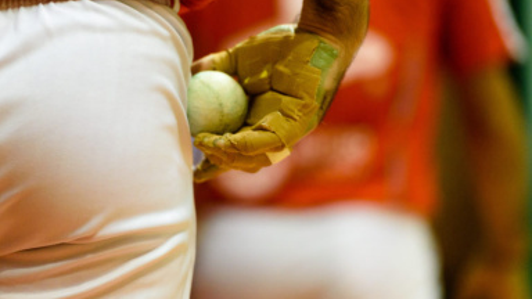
- the white ball at pixel (215, 103) distance from viewpoint: 1118 millimeters
- depth to pixel (54, 69): 1005 millimeters
- depth reading for pixel (90, 100): 1008 millimeters
